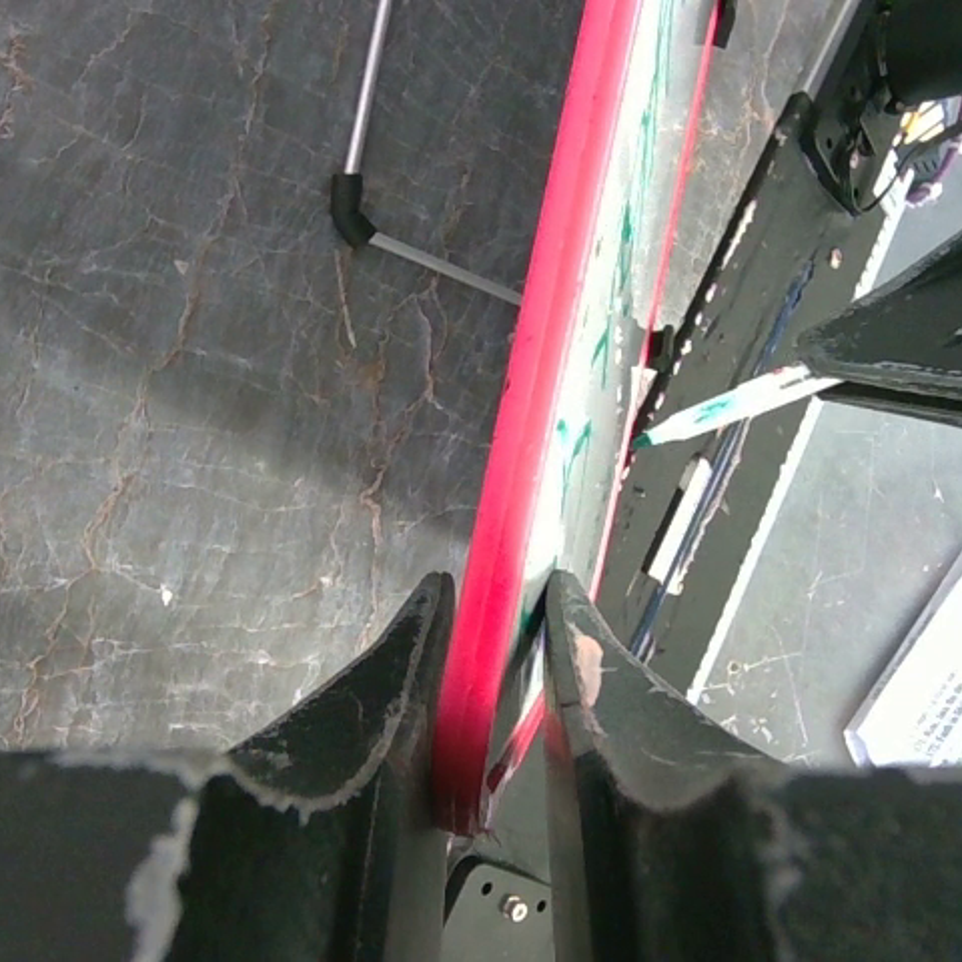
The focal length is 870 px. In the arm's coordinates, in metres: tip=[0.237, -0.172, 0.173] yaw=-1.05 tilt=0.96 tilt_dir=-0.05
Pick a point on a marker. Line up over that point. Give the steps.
Marker: at (784, 385)
Going straight down, the gripper lands at: (180, 489)
Offset right in the picture: about 0.126 m
Offset up in the picture: about 0.034 m
Picture right, in the arm's axes = (cos(yaw), sin(yaw)) = (cos(-1.05), sin(-1.05)) = (0.498, -0.867)
Picture up, in the arm's axes = (-sin(yaw), cos(yaw)) = (0.867, 0.498)
Move = offset right * picture right + offset up * picture up = 0.126 * (0.498, -0.867) + 0.034 * (0.867, 0.498) = (0.092, -0.092) m
New position = tip + move = (0.237, -0.172) + (0.092, -0.092) = (0.329, -0.264) m
Distance to move = sqrt(0.092^2 + (-0.092)^2) = 0.130 m
Already lined up (within 0.02 m)? 0.130 >= 0.02, so no
